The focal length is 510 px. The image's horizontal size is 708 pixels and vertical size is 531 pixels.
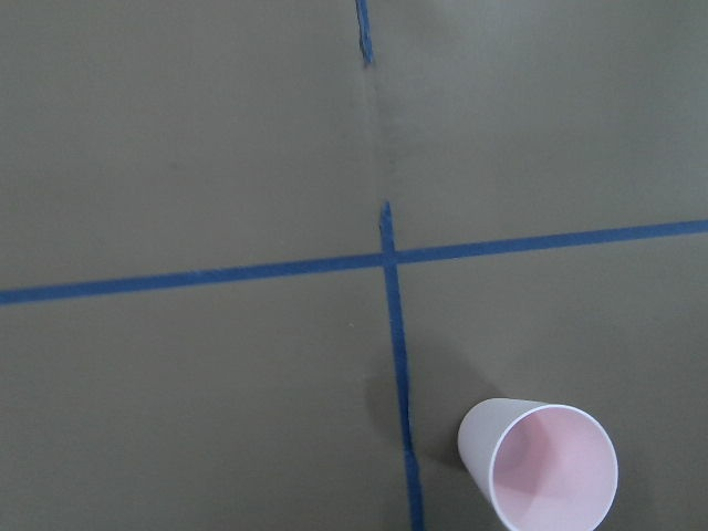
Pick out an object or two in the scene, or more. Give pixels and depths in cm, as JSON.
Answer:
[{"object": "cup", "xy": [541, 465], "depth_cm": 36.3}]

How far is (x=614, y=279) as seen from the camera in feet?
1.29

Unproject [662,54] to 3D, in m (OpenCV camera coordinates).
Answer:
(0.250, -0.174, 0.416)

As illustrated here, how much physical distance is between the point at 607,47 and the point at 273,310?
0.34 metres

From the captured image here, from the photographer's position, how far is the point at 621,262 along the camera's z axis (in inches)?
15.57

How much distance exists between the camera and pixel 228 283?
354 millimetres

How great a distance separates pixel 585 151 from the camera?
0.40 metres

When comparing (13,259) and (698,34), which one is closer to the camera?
(13,259)

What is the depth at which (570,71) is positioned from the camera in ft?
1.32

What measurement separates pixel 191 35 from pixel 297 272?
7.26 inches

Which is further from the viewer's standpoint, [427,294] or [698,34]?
[698,34]

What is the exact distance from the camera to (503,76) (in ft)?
1.30

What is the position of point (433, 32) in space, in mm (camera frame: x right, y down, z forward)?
(60, -179, 391)

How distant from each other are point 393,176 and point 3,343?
0.932 ft

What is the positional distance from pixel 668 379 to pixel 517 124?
0.23m

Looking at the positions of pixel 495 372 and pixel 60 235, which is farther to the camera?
pixel 495 372

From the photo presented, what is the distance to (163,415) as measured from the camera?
341 millimetres

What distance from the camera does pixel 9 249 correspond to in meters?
0.34
